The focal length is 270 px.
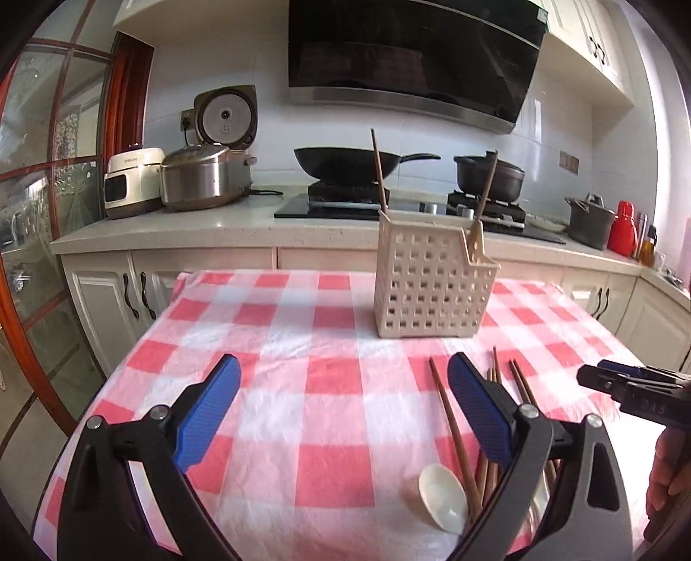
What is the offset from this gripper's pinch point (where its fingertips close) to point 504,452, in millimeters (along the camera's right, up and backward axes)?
(48, -15, 74)

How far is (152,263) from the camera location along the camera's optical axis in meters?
0.50

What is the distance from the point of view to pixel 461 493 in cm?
13.1

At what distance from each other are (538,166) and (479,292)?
1188mm

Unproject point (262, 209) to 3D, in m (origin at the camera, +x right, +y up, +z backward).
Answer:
(-0.212, 0.193, -0.648)

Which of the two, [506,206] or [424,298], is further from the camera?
[506,206]

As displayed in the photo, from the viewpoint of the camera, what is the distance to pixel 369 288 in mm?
465

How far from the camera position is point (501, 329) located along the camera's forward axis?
35.2 centimetres

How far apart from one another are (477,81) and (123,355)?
153.6 centimetres

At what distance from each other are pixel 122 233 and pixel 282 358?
0.52m

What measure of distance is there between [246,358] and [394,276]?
0.19 metres

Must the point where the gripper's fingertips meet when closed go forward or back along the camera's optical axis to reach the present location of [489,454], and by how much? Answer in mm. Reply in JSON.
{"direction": "back", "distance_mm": 65}

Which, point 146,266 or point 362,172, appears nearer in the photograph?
point 146,266

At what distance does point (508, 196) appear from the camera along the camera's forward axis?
664 mm

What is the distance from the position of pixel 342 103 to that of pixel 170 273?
2.758 feet

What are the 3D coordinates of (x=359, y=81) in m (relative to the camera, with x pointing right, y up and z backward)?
(0.050, 0.697, -0.723)

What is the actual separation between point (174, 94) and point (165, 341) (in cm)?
115.3

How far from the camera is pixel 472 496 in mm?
131

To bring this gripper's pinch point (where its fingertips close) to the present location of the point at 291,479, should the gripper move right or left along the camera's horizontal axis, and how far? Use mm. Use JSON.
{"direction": "left", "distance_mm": 39}

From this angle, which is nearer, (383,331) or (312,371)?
(312,371)

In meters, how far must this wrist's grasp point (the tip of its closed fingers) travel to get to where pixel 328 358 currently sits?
0.17

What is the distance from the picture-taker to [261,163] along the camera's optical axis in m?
0.95

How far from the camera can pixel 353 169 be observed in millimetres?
631

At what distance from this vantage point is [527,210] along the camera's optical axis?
106.2 centimetres

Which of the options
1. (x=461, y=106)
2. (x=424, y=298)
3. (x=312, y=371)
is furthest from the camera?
(x=461, y=106)

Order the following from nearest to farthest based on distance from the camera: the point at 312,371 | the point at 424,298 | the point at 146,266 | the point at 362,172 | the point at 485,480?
the point at 485,480 < the point at 312,371 < the point at 424,298 < the point at 146,266 < the point at 362,172

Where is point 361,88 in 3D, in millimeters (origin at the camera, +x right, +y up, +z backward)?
(58, 680, -746)
